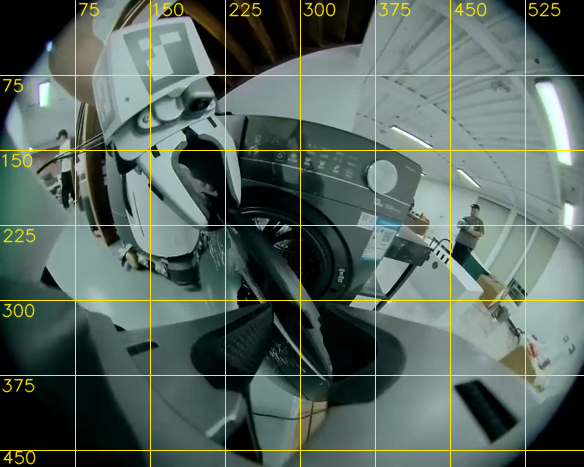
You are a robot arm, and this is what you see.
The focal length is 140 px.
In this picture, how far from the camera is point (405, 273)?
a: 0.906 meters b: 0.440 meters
a

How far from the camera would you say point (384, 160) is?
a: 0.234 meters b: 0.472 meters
a

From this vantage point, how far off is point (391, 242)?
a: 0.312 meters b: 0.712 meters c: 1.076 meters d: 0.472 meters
a

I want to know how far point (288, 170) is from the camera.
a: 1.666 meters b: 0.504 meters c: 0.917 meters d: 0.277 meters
d

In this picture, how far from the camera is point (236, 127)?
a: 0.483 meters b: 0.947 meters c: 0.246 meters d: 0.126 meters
c

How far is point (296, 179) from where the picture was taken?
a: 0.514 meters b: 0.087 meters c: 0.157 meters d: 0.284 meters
d

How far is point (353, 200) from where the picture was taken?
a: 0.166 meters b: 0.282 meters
b

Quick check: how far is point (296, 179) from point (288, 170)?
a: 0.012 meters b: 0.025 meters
b

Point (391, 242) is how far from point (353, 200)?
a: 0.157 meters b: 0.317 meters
a

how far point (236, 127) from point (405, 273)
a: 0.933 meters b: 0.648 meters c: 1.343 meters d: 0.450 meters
c

